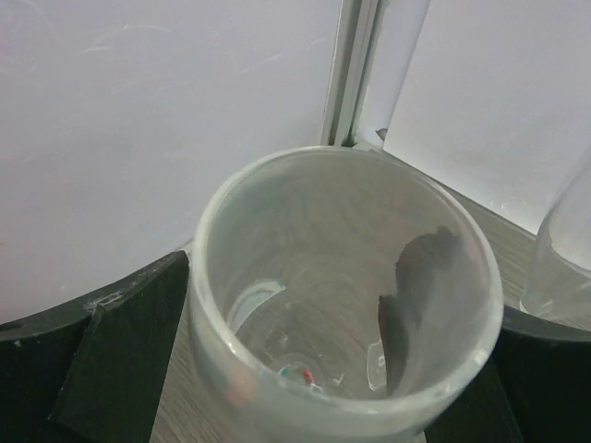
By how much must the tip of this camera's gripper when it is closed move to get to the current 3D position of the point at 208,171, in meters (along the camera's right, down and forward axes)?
(-0.073, -0.062, 0.163)

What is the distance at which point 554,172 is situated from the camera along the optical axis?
30.5 centimetres

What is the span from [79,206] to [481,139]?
13.24 inches

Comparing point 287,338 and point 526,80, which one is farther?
point 526,80

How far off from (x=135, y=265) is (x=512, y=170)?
0.346 m

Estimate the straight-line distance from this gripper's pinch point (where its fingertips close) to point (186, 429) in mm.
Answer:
126

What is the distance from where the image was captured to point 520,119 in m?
0.303

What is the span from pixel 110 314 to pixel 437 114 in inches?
13.56

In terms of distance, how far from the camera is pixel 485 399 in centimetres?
7.9

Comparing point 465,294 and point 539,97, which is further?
point 539,97

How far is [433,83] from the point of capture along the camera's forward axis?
0.337 meters

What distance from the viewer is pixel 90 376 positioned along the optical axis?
7.8 centimetres

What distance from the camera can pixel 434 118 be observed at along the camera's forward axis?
1.158ft

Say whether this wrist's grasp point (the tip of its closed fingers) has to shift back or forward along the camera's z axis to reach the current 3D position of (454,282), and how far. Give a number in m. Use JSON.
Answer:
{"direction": "back", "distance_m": 0.045}

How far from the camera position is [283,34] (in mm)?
291

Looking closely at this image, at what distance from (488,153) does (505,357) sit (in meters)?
0.311

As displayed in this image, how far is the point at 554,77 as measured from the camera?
0.273m

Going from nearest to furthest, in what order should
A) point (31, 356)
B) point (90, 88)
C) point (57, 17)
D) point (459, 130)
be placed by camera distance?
point (31, 356) < point (57, 17) < point (90, 88) < point (459, 130)

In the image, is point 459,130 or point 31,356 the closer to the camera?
point 31,356

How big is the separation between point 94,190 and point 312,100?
9.02 inches

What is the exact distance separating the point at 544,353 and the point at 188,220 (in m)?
0.301

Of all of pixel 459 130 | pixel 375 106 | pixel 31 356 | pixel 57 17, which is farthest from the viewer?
pixel 375 106

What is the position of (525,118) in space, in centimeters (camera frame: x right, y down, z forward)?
(19.4, -8.8, 30.0)

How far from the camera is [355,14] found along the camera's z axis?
32.6 cm

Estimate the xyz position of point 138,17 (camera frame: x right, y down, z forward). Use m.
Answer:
(-0.088, -0.115, 0.200)

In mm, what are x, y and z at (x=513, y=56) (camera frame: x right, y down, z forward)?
(174, -132, 283)

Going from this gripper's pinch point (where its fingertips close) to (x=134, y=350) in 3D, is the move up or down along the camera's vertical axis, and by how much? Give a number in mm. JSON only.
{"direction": "down", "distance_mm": 19}
